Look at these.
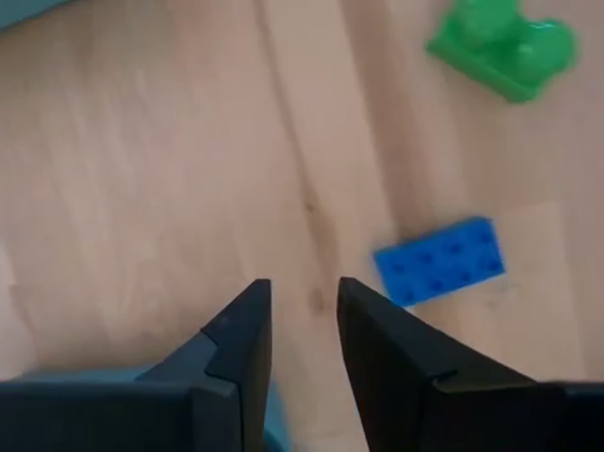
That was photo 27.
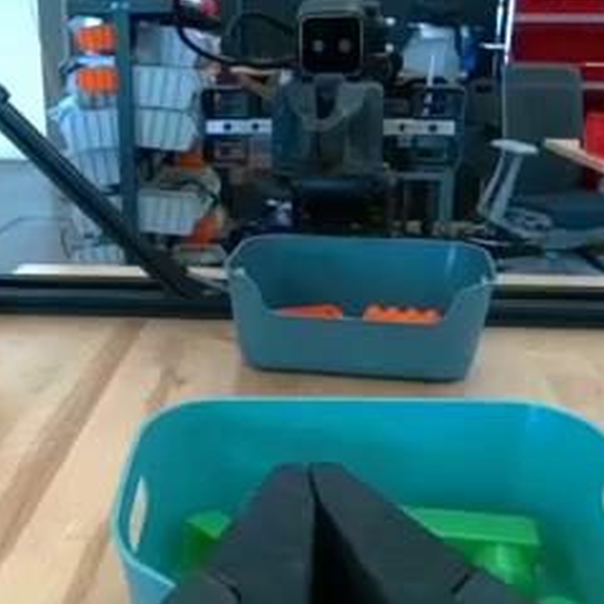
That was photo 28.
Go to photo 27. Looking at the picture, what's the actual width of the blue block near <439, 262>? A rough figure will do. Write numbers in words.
Three centimetres.
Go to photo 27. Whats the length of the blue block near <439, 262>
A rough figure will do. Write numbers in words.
Seven centimetres.
